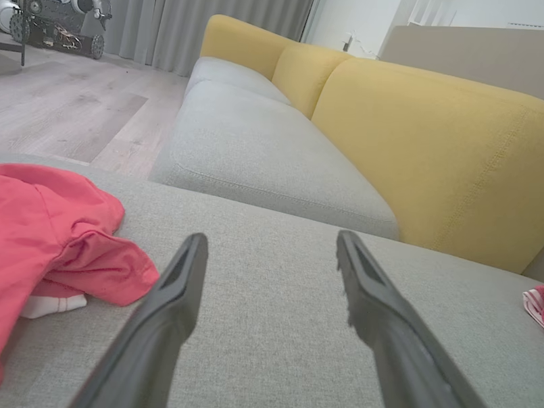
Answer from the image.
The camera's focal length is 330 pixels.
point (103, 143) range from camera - 1.37 metres
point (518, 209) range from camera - 0.69 metres
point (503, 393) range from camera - 0.29 metres
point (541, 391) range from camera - 0.31 metres
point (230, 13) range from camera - 3.27 metres
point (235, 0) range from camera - 3.23 metres
